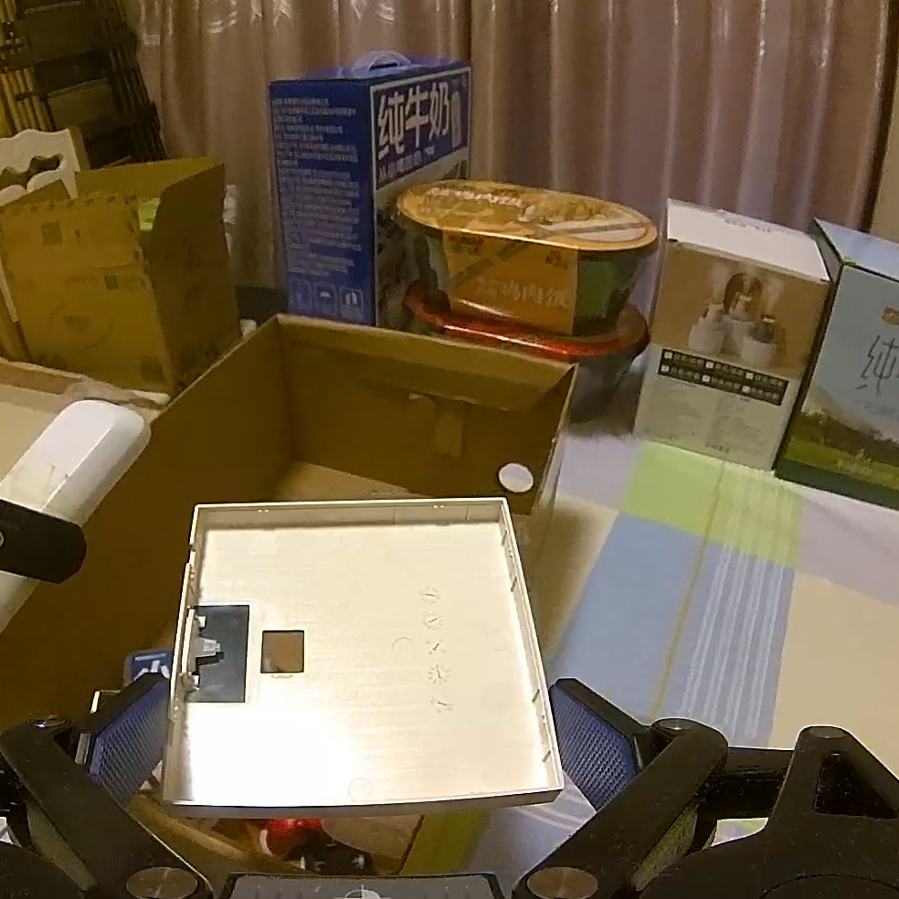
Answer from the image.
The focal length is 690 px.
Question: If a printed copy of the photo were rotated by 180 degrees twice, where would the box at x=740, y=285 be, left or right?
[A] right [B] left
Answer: [A]

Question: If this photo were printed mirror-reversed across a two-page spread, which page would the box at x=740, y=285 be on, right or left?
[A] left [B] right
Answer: [A]

